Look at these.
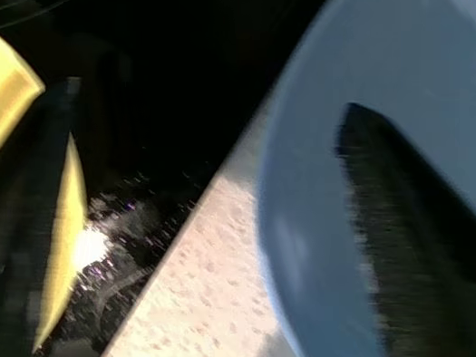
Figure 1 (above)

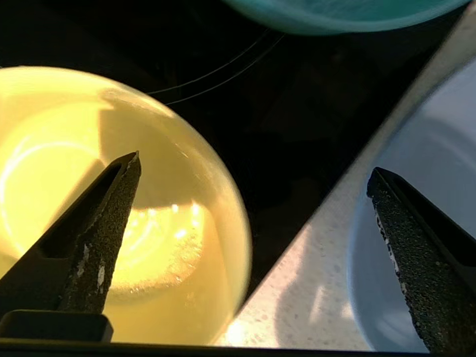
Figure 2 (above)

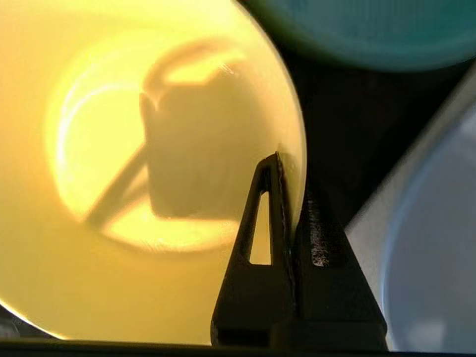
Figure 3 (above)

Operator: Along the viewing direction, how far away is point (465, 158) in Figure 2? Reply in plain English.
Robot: 0.156 m, roughly.
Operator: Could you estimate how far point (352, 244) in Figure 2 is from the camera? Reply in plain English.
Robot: About 0.161 m.
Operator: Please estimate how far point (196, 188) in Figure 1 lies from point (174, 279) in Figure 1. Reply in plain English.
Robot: Best guess: 0.034 m.
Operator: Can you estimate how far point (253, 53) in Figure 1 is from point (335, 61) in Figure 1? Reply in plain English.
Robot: Roughly 0.026 m.
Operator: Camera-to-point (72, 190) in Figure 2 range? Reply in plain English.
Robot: 0.144 m, roughly.
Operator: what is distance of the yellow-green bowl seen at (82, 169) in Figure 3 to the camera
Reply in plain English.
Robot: That's 0.167 m.
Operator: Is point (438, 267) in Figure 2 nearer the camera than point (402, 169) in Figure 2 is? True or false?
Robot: true
